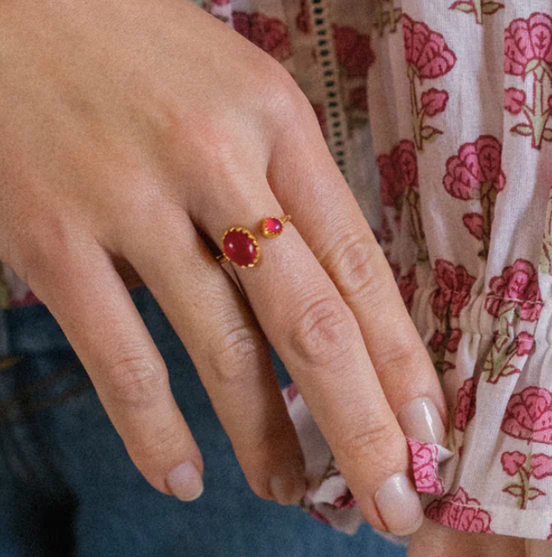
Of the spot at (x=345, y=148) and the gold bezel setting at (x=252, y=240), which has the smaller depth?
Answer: The gold bezel setting at (x=252, y=240).
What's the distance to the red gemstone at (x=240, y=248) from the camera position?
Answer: 23.2 cm.
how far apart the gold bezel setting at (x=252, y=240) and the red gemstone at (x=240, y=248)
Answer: 0.3 cm.
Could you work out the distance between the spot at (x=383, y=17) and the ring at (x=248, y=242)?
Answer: 8.4 cm.
